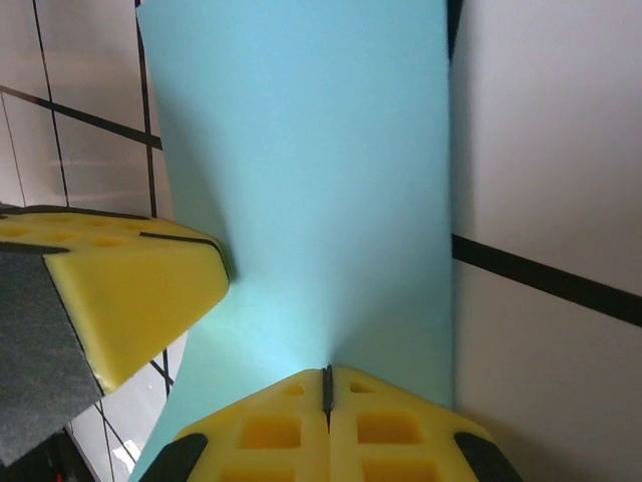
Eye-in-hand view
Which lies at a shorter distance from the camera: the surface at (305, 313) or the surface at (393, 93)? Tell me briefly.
That would be the surface at (393, 93).

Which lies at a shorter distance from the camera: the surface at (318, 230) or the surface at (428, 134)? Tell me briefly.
That would be the surface at (428, 134).

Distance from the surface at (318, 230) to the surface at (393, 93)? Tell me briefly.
They're about 3.3 centimetres apart.

